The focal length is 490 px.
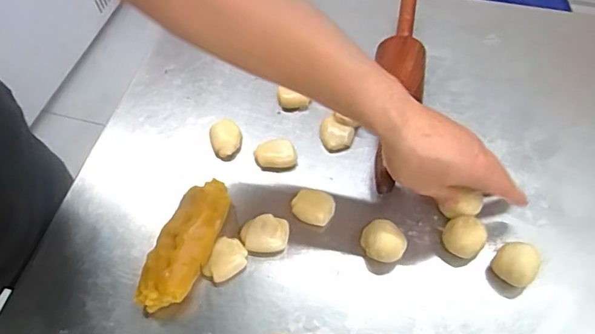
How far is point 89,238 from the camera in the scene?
52.3 cm

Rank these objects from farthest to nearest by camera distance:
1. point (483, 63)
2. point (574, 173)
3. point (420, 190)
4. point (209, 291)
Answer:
1. point (483, 63)
2. point (574, 173)
3. point (209, 291)
4. point (420, 190)

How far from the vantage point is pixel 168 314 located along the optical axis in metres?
0.476

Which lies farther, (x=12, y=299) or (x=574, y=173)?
(x=574, y=173)

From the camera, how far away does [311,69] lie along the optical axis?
399 millimetres

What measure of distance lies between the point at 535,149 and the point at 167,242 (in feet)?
1.388

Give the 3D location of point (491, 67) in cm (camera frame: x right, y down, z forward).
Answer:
(24.8, -12.8, 62.3)

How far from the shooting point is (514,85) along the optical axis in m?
0.605

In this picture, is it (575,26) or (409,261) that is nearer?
(409,261)

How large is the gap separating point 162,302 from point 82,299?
93 millimetres

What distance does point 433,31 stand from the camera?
660mm

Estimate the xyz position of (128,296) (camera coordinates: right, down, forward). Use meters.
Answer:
(-0.169, 0.129, 0.487)

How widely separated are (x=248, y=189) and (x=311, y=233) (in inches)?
3.44

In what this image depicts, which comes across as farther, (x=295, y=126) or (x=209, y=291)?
(x=295, y=126)

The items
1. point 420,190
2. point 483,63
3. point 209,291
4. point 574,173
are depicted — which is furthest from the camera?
point 483,63

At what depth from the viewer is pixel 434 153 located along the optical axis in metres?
0.420

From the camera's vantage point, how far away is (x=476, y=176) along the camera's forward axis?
1.429 feet

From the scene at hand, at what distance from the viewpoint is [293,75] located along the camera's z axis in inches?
16.01

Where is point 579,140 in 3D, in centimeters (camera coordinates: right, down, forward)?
(32.7, -3.1, 56.4)

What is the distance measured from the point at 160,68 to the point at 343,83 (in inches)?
13.37

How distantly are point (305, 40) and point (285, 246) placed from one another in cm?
22.0

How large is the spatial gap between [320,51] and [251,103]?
0.781 ft

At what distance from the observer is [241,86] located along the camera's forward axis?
63.1cm
